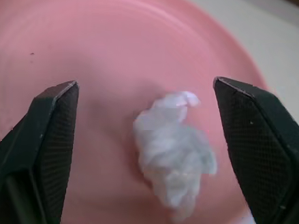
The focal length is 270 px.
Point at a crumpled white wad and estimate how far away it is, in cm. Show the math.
Position in the image: (174, 154)
Edges: (158, 98), (192, 212)
Size in pixels = √((192 - 158)² + (212 - 98)²) = 119 px
Physical size ≈ 6.9 cm
Distance = focal length · physical size / size in pixels = 270 · 6.9 / 119 = 15.7 cm
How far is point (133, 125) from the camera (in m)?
0.158
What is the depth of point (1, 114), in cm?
14.1
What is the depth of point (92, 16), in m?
0.227
